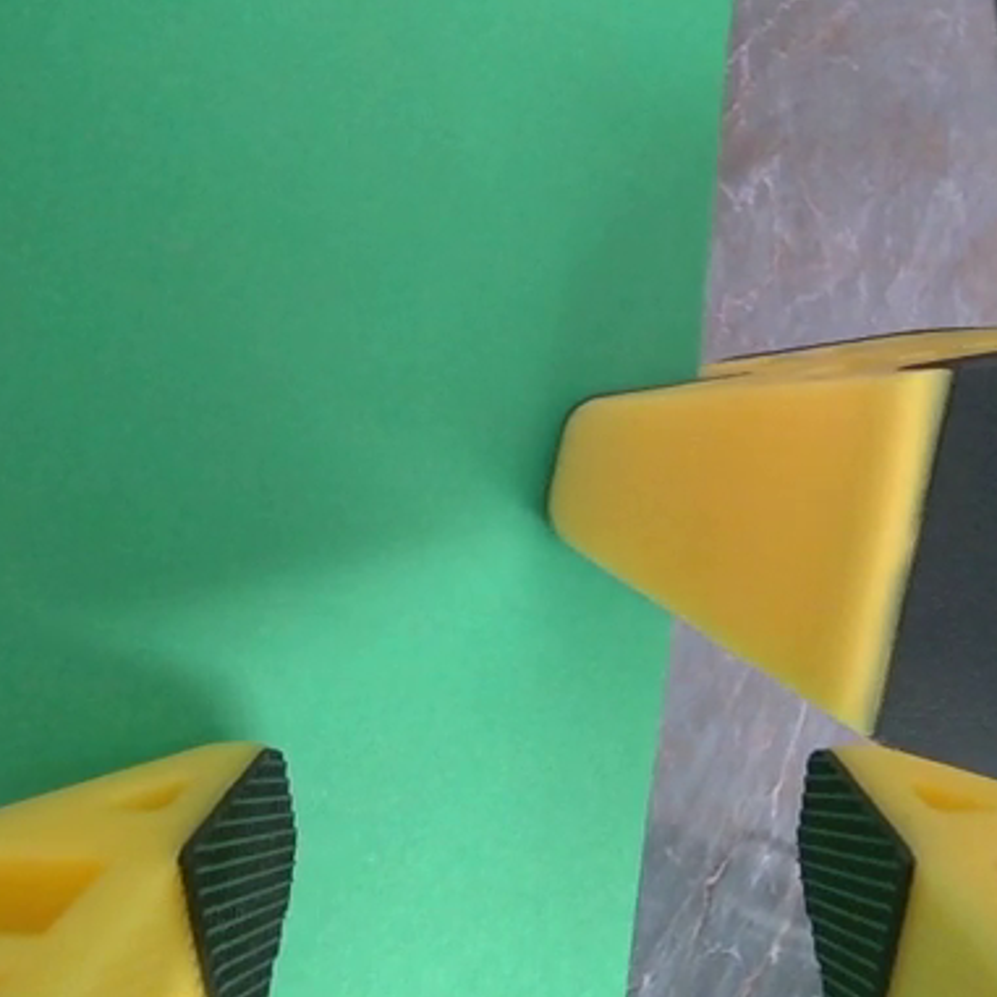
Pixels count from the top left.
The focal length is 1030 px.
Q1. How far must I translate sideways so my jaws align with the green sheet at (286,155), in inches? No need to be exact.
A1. 1 in left.

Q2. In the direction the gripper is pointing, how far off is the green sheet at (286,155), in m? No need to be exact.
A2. 0.03 m.

